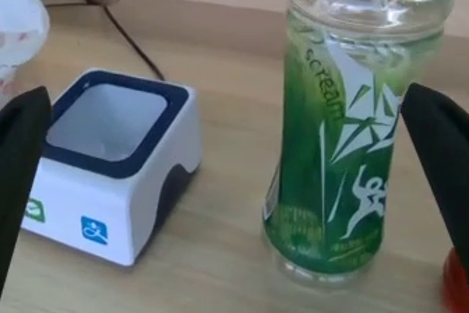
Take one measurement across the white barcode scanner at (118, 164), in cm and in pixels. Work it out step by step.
True span ≈ 12.4 cm
Edges: (94, 255), (142, 77)
Apparent span = √((142 - 94)² + (255 - 77)²) = 184 px
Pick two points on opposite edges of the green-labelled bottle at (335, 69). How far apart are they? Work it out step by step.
True span ≈ 5.3 cm
Edges: (285, 64), (413, 79)
Apparent span = √((413 - 285)² + (79 - 64)²) = 129 px
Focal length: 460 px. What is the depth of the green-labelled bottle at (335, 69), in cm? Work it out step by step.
Depth = focal length × true span / apparent span = 460 × 5.3 / 129 = 18.9 cm
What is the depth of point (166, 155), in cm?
28.3
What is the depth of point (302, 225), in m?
0.236
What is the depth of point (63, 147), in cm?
27.7
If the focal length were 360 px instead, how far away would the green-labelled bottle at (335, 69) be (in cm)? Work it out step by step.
Depth = focal length × true span / apparent span = 360 × 5.3 / 129 = 14.8 cm
